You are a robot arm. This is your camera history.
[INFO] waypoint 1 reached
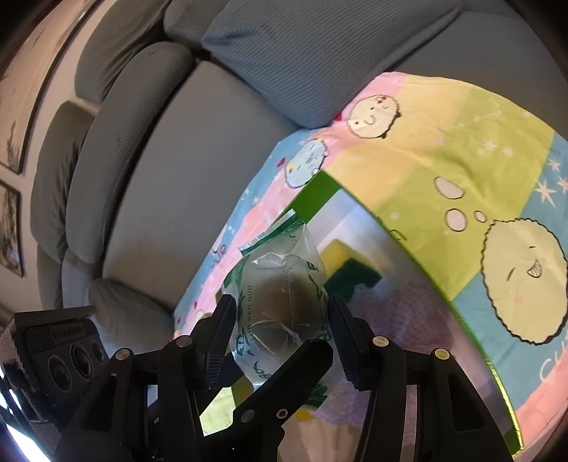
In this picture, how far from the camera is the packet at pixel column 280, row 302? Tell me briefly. 10.8 cm or so.
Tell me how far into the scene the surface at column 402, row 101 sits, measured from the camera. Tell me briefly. Somewhere near 23.9 cm.
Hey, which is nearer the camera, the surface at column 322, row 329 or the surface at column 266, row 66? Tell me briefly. The surface at column 322, row 329.
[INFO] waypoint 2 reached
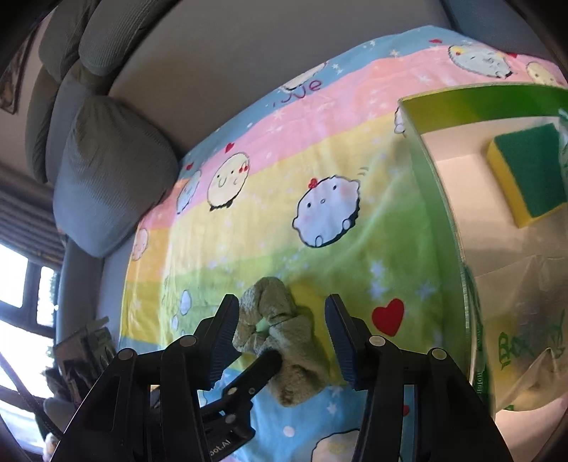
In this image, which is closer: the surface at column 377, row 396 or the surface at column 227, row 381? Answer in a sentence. That's the surface at column 377, row 396.
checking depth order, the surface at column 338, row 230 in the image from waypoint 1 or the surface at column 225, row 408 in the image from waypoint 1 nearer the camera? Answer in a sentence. The nearer one is the surface at column 338, row 230 in the image from waypoint 1.
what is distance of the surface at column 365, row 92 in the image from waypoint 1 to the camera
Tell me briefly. Somewhere near 30.6 cm.
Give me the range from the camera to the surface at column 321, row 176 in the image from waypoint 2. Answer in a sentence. I'd estimate 21.3 cm.
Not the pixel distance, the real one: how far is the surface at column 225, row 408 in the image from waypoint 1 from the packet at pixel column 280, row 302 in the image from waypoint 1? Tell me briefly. Straight line: 32.6 cm.
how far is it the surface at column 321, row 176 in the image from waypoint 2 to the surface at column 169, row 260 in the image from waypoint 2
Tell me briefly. approx 31.0 cm
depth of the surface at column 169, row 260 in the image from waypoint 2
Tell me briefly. Somewhere near 36.8 cm.
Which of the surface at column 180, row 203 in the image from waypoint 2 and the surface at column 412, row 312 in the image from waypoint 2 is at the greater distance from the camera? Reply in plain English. Farther: the surface at column 180, row 203 in the image from waypoint 2
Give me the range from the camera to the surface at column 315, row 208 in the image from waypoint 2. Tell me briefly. Roughly 20.4 cm.
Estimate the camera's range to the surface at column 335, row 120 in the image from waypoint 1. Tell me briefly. Maybe 36.3 cm.
